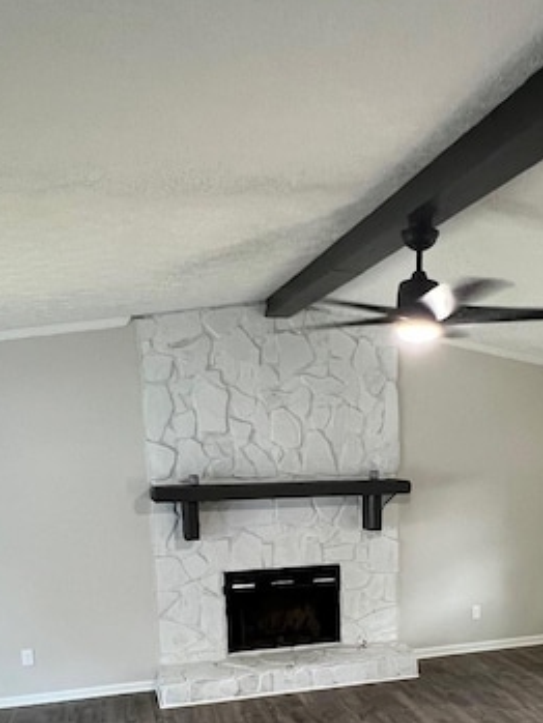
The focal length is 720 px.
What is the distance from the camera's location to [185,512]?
5.30 m

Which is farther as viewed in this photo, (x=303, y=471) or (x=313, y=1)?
(x=303, y=471)

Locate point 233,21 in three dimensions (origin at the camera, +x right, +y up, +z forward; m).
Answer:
(-0.06, 0.65, 1.74)

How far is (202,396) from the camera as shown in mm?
5614

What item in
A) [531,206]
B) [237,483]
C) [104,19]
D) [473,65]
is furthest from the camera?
[237,483]

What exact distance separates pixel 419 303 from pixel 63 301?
230 cm

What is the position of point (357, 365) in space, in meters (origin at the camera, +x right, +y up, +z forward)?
(0.70, -0.09, 5.90)

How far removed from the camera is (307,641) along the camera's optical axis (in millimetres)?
5531

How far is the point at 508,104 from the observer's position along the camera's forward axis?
2.26 meters

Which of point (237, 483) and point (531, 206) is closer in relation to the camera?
point (531, 206)

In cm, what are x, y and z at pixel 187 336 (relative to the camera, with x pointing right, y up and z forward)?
(-59, 10, 566)

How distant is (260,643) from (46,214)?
12.6 ft

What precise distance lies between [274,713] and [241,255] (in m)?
3.01

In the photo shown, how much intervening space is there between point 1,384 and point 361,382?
2.63 meters

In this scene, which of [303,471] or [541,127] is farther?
[303,471]

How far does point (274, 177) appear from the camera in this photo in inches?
108

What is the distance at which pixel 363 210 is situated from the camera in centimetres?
331

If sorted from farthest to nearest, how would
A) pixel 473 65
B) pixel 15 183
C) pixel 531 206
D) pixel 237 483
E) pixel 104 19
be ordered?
pixel 237 483
pixel 531 206
pixel 15 183
pixel 473 65
pixel 104 19

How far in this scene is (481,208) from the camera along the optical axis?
127 inches

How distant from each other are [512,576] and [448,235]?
3.63 metres

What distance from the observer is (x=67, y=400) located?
17.8 feet

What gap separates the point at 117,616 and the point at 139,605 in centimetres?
18

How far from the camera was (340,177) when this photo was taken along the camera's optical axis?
283 centimetres
